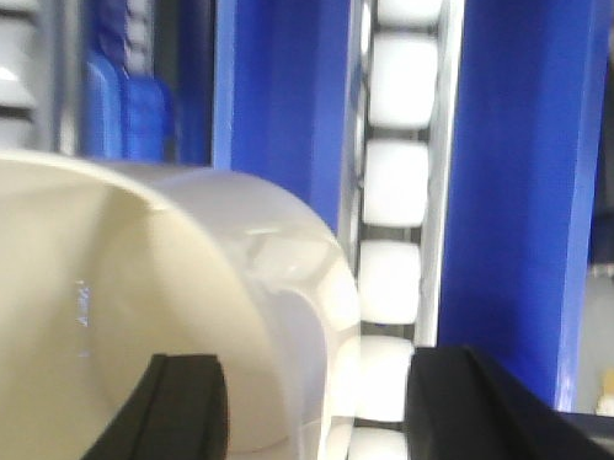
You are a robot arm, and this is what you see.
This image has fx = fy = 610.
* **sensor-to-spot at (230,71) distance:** 49.0 cm
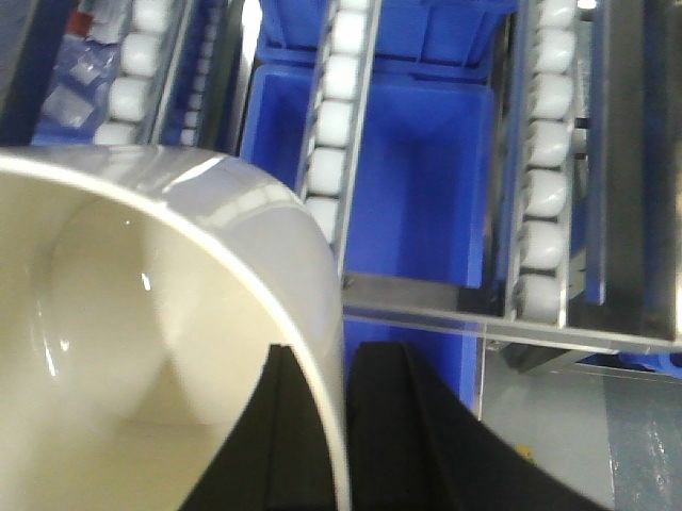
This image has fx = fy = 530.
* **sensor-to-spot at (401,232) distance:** 87.8 cm
